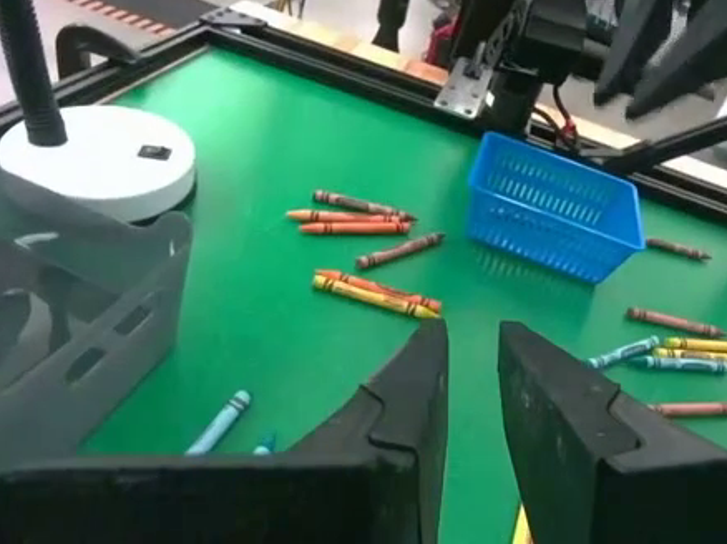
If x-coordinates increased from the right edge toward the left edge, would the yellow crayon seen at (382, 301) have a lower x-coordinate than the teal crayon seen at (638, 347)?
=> No
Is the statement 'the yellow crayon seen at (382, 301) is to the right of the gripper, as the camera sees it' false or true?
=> False
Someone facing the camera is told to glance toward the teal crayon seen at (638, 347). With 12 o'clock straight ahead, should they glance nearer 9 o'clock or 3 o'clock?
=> 9 o'clock
